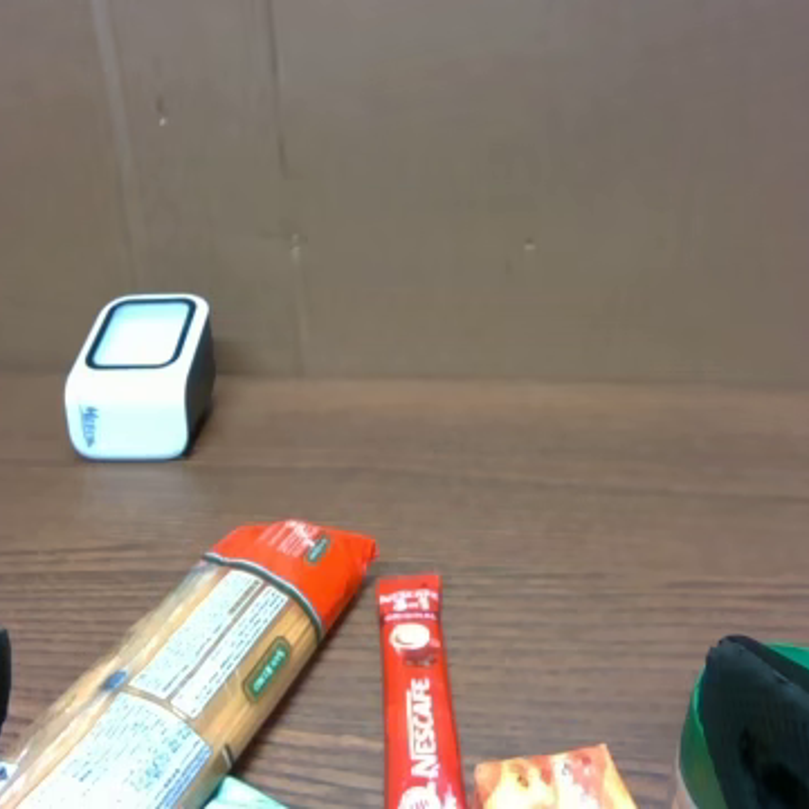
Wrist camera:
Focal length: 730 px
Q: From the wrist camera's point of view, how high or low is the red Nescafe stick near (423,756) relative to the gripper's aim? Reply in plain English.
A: Measured in the wrist cam image, the red Nescafe stick's vertical distance from the end effector's aim line is 17.1 centimeters down.
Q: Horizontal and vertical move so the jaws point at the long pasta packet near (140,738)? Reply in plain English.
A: Aiming the tool tip at the long pasta packet near (140,738) without moving forward requires 7.9 centimeters to the left and 15.0 centimeters down.
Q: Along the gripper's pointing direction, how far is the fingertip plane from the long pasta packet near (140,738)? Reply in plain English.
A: Projected onto the approach axis, the distance from the fingertips to the long pasta packet near (140,738) comes to 11.7 centimeters.
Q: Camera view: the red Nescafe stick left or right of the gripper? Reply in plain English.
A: Measured against the claw, the red Nescafe stick lies right.
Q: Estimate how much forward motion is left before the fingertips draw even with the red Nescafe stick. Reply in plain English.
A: The approach-axis offset between the TCP and the red Nescafe stick is 12.8 centimeters.
